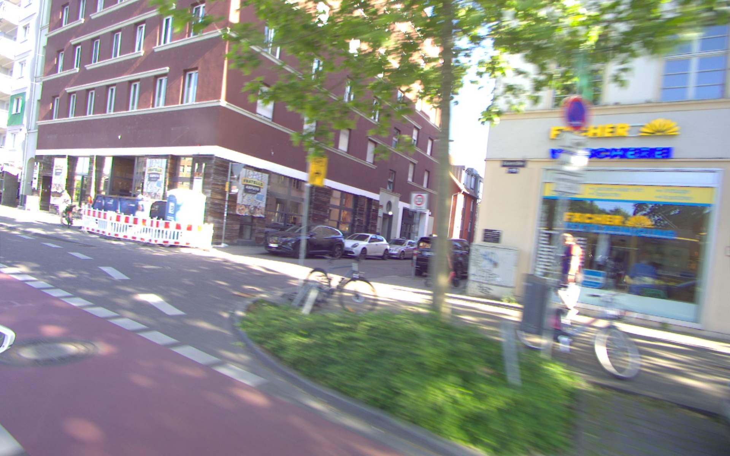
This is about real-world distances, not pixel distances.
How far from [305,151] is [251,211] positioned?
13.3 m

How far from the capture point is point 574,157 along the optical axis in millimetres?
4539

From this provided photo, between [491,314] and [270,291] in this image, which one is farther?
[270,291]

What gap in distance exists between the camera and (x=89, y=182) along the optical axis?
2295 cm

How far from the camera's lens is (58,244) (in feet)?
43.2

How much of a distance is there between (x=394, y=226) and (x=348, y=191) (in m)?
7.81

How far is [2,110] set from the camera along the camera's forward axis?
33286 mm

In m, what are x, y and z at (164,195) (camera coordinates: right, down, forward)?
(-10.08, -2.06, 18.69)

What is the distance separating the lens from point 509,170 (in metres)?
10.3

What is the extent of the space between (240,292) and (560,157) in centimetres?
673

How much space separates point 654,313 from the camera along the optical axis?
8621mm

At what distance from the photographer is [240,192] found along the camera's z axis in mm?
18151

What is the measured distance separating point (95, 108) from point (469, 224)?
1629 inches

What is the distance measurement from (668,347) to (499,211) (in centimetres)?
482

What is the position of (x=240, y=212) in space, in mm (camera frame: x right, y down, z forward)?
(-6149, -1193, 18263)

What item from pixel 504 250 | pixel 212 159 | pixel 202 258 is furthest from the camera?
pixel 212 159

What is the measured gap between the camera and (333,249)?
1859 cm

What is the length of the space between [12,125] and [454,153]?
132 ft

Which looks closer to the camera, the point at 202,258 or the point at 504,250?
the point at 504,250

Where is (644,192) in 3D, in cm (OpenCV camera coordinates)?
(646, -103, 873)

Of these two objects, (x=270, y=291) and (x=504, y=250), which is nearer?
(x=270, y=291)

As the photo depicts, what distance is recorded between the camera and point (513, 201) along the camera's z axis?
404 inches

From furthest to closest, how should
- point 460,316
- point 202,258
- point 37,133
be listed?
point 37,133 → point 202,258 → point 460,316
